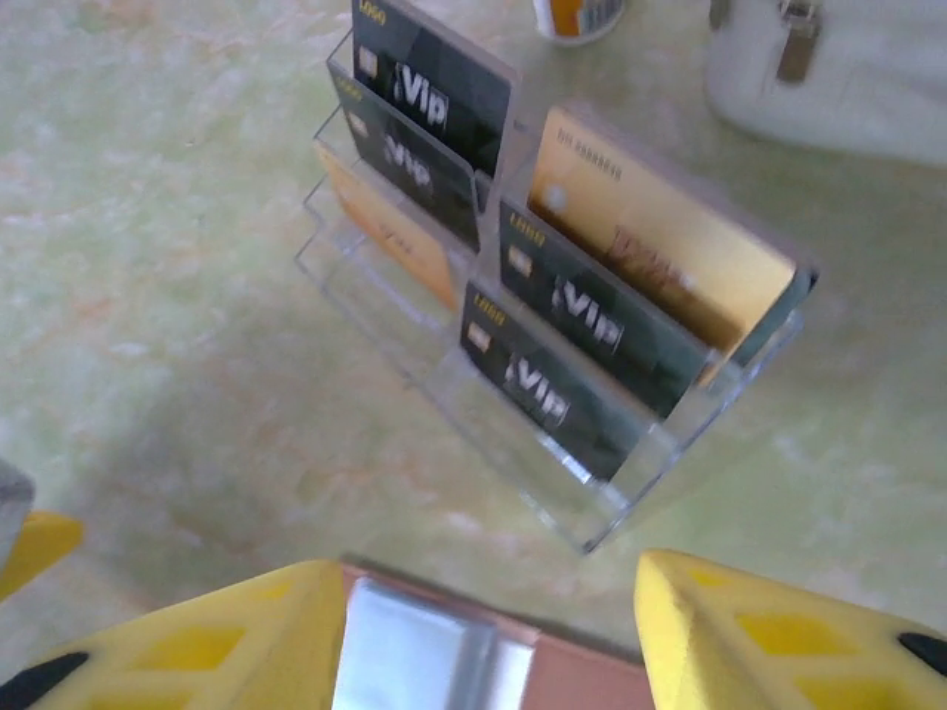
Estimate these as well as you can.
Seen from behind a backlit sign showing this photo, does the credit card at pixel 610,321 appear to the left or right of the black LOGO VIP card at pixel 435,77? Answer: left
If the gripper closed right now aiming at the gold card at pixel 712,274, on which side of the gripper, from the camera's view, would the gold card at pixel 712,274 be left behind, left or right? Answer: right
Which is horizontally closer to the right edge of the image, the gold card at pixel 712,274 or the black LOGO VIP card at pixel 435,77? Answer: the gold card
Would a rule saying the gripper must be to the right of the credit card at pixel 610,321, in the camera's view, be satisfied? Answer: no
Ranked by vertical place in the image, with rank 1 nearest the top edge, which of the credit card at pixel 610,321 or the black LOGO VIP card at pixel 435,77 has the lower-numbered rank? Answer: the black LOGO VIP card
